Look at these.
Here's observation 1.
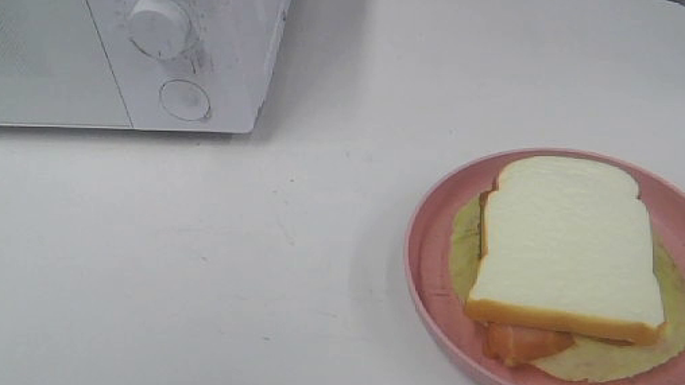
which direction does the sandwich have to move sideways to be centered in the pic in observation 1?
left
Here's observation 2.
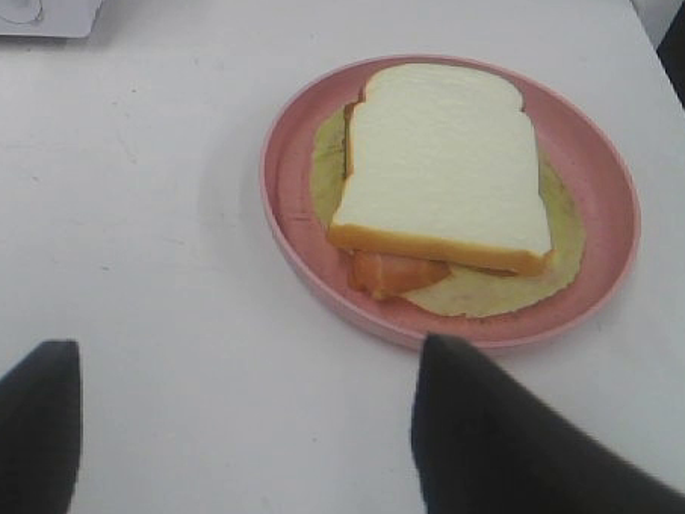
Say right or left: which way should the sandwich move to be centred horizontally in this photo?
left
